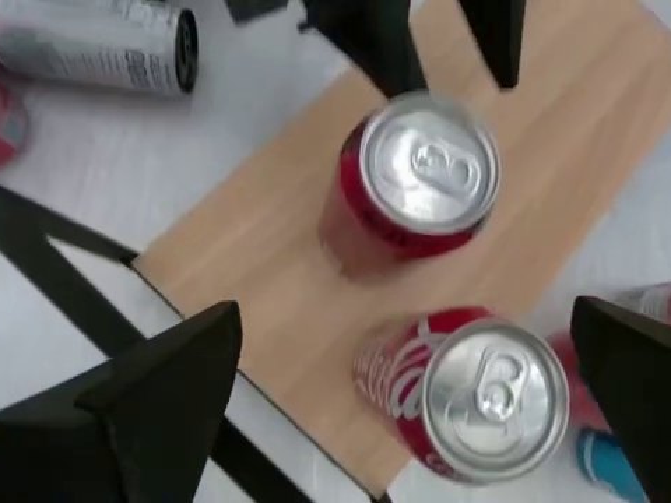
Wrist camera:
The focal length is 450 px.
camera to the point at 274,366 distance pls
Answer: ~10.4 in
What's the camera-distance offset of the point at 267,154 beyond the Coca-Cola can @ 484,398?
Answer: ~5.3 in
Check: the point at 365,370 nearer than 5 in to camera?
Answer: nope
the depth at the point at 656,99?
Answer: ~13.0 in
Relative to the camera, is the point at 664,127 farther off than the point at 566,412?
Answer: yep
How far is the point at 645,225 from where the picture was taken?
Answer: ~14.1 in
